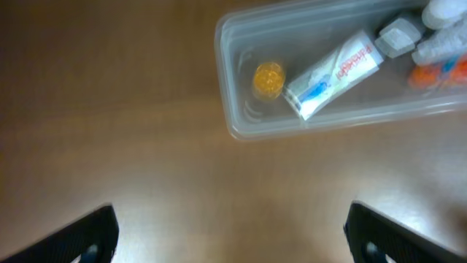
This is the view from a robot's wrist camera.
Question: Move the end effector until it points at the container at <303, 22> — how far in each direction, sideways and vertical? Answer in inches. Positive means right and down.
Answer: (3.4, -2.6)

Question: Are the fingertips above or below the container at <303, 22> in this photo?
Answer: below

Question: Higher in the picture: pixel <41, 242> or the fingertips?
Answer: the fingertips

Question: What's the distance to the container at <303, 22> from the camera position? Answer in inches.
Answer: 11.4

